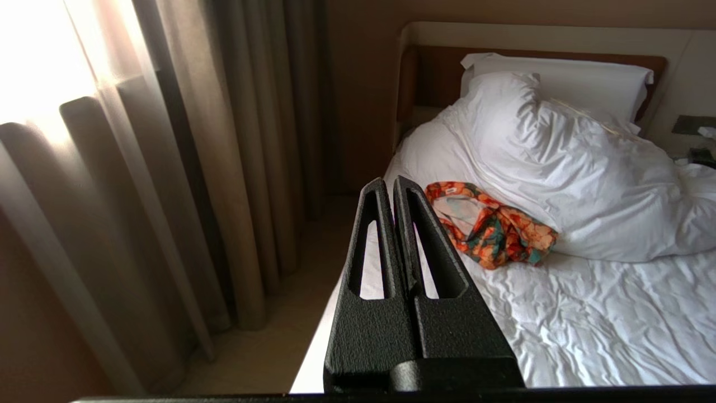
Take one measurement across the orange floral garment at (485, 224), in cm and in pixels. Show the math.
Actual span ≈ 19.3 cm
Endpoints: (469, 255), (498, 201)
Span in pixels = sqrt((498 - 469)^2 + (255 - 201)^2) = 61 px
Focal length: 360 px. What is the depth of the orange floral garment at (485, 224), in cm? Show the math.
Distance = focal length * actual span / span in pixels = 360 * 19.3 / 61 = 113.9 cm
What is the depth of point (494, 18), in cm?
161.4
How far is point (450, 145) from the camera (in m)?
1.340
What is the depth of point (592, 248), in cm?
105.8
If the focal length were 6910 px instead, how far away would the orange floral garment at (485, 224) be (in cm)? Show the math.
Distance = focal length * actual span / span in pixels = 6910 * 19.3 / 61 = 2186.3 cm
